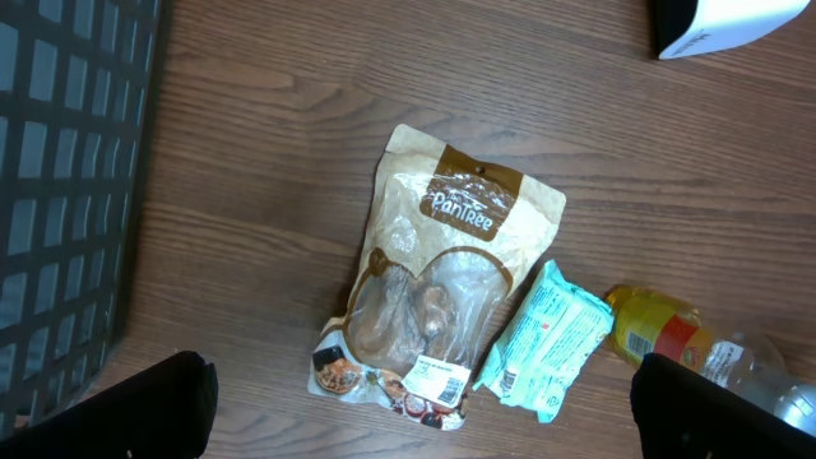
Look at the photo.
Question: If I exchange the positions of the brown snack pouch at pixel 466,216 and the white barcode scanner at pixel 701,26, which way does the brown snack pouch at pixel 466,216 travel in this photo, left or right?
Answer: Right.

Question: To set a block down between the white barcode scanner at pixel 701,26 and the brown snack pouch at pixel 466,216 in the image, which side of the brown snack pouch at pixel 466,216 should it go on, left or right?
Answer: Right.

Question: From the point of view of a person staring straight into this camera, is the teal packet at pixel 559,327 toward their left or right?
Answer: Left.

